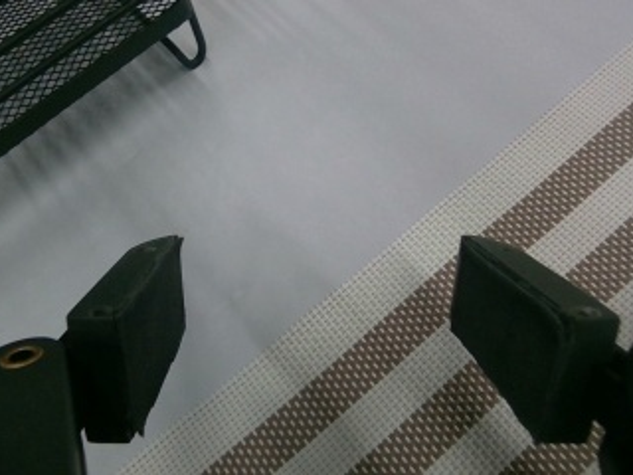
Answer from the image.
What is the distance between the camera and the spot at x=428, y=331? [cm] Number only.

12.0

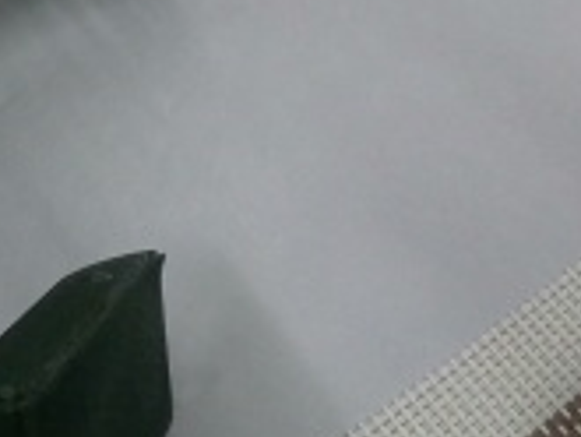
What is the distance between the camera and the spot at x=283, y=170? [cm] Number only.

12.3

